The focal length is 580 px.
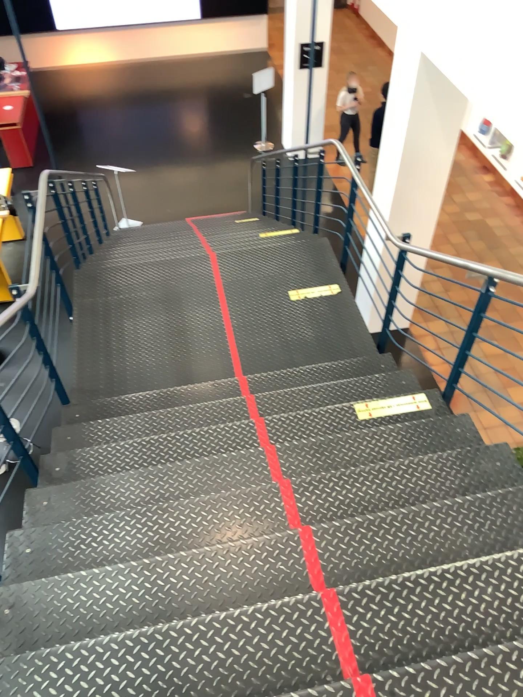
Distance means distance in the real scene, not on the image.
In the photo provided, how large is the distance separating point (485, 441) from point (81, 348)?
2.78 m

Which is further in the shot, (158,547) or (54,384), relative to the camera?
(54,384)

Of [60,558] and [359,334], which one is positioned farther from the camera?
[359,334]

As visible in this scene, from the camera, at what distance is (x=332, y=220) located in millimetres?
4973

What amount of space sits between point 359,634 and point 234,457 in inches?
47.2

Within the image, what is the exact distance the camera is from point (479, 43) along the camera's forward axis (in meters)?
3.89

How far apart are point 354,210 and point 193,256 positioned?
57.0 inches

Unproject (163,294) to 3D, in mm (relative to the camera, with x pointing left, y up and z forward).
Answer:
(764, 372, 4555)

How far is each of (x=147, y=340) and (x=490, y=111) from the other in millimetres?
2895

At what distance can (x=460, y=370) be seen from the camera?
9.86ft

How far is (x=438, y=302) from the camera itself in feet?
10.6

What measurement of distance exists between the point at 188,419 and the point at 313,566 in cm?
172

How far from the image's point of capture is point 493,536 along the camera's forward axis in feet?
6.68

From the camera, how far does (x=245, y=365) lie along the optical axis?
4000 mm

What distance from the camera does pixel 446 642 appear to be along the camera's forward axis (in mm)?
1663

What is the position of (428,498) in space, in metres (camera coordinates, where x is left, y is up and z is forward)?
(-0.67, -0.63, 2.31)

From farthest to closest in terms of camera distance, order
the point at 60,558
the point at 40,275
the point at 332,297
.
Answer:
the point at 332,297 > the point at 40,275 > the point at 60,558

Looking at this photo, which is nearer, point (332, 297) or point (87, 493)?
point (87, 493)

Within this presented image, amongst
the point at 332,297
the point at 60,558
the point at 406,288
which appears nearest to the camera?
the point at 60,558

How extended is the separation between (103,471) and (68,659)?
118 cm

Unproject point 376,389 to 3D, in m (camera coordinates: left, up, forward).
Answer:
(-0.69, -0.29, 3.43)

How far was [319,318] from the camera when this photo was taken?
14.3ft

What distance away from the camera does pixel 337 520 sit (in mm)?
2242
